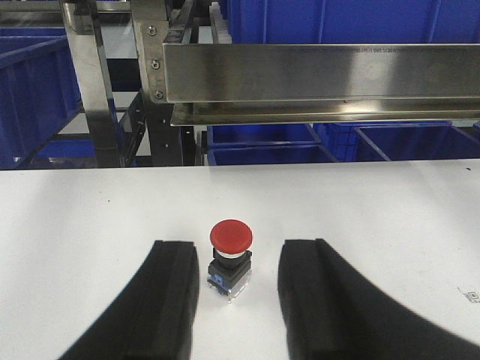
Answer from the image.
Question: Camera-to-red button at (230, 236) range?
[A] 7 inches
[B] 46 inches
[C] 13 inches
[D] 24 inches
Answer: [C]

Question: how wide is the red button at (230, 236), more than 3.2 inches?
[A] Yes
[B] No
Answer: [B]

